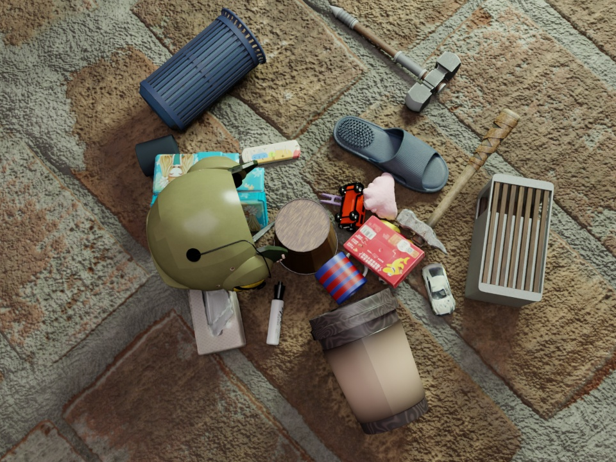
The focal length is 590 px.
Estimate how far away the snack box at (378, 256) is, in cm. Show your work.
Edge pixels: (356, 230), (410, 272)
True size ≈ 13.1 cm
Size in the image = √((410 − 356)² + (272 − 230)²) = 68 px
Distance = focal length × true size ÷ size in the image = 590 × 13.1 ÷ 68 = 113.7 cm
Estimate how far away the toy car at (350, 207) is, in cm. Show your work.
Edge pixels: (353, 182), (350, 231)
True size ≈ 10.0 cm
Size in the image = √((353 − 350)² + (231 − 182)²) = 49 px
Distance = focal length × true size ÷ size in the image = 590 × 10.0 ÷ 49 = 120.4 cm
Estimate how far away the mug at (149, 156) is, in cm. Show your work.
Edge pixels: (138, 161), (178, 148)
True size ≈ 9.0 cm
Size in the image = √((178 − 138)² + (161 − 148)²) = 42 px
Distance = focal length × true size ÷ size in the image = 590 × 9.0 ÷ 42 = 126.4 cm
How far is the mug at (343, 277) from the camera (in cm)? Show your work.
Edge pixels: (327, 261), (354, 294)
True size ≈ 8.5 cm
Size in the image = √((354 − 327)² + (294 − 261)²) = 43 px
Distance = focal length × true size ÷ size in the image = 590 × 8.5 ÷ 43 = 116.6 cm
